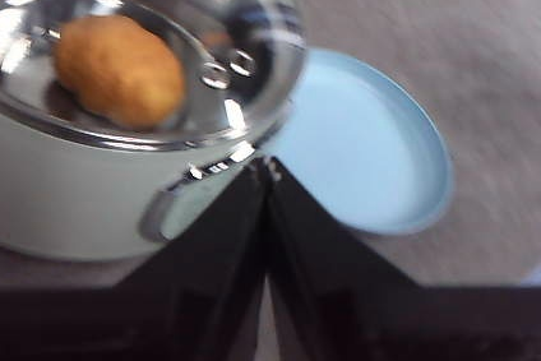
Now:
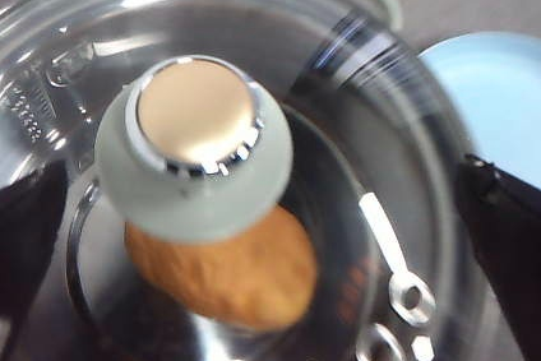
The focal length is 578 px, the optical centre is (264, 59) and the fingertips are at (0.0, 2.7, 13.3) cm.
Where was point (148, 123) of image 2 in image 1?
out of view
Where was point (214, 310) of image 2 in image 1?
[107, 87]
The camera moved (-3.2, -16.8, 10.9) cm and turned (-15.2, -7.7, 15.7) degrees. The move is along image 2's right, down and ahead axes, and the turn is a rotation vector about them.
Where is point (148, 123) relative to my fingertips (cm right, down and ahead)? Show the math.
Same point in image 1: out of view, so can't triangulate
Depth by eye ~ 19.3 cm
Right of the camera = (x - centre x) * depth / focal length = (148 - 264) * 19.3 / 578 = -3.9 cm
Down from the camera = (y - centre y) * depth / focal length = (123 - 59) * 19.3 / 578 = 2.1 cm
From the fingertips = (right, down, depth) - fingertips = (-3.9, 2.1, 19.3) - (0.0, 2.7, 13.3) = (-3.9, -0.6, 6.0) cm
If I closed now, would that point be between the fingertips? no
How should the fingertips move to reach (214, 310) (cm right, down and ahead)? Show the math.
Same point in image 1: (107, 87)
Lens distortion: small
Corrected for the turn = (107, 87) rotated by (15.2, 7.7, -15.7) degrees = (178, -34)
Disparity in y = -34 - 310 = -344 px
Pixels from centre = -34 - 59 = -93 px
Depth = (focal length * move down - pixels from centre * move ahead) / disparity = (578 * (-16.8) - (-93) * 10.9) / (-344) = (-9710.4 - (-1013.7)) / (-344) = -8696.7 / (-344) = 25.3 cm
Right of the camera = (x - centre x) * depth / focal length = (214 - 264) * 25.3 / 578 = -2.2 cm
Down from the camera = (y - centre y) * depth / focal length = (310 - 59) * 25.3 / 578 = 11.0 cm
From the fingertips = (right, down, depth) - fingertips = (-2.2, 11.0, 25.3) - (0.0, 2.7, 13.3) = (-2.2, 8.3, 12.0) cm
If I closed now, would that point be between the fingertips? no
